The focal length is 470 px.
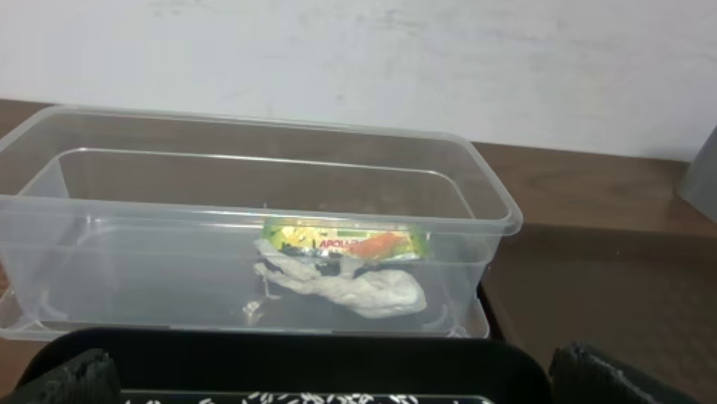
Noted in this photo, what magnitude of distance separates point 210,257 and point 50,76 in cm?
45.6

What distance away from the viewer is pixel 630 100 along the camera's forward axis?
612mm

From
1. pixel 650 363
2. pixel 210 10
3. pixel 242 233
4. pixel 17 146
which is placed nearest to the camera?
pixel 242 233

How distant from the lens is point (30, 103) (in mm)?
569

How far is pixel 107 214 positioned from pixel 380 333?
0.18 metres

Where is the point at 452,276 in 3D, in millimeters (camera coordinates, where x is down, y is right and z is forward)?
(47, 58, 295)

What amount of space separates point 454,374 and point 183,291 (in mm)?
174

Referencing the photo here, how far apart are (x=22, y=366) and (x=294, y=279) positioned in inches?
6.67

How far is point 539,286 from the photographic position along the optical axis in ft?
1.27

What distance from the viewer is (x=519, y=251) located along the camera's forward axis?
424 millimetres

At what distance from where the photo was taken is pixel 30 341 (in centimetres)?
27.6

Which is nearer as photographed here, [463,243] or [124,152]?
[463,243]

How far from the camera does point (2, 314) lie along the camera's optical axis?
0.922ft

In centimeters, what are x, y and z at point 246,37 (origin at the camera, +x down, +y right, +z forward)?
(-19.4, -13.3, 54.4)

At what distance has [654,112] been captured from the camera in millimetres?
622

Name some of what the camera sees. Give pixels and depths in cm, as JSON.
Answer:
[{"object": "white wall", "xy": [444, 20], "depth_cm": 54.8}]

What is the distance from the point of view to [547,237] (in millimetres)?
446

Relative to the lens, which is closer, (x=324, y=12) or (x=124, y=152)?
(x=124, y=152)
